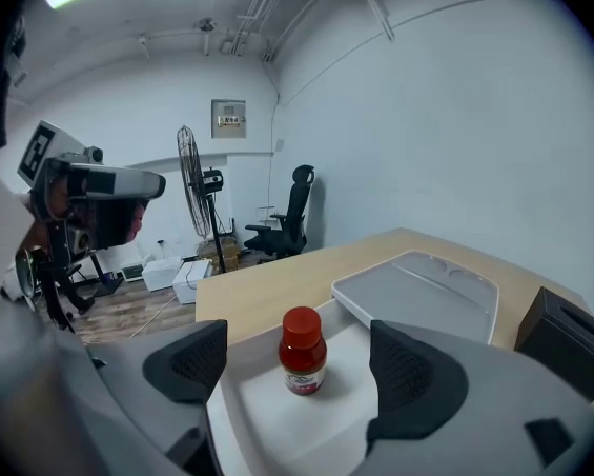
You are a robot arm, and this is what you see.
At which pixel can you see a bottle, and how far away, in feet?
(303,353), 0.4 feet
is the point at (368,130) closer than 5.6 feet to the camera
yes
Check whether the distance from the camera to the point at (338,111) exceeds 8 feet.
no
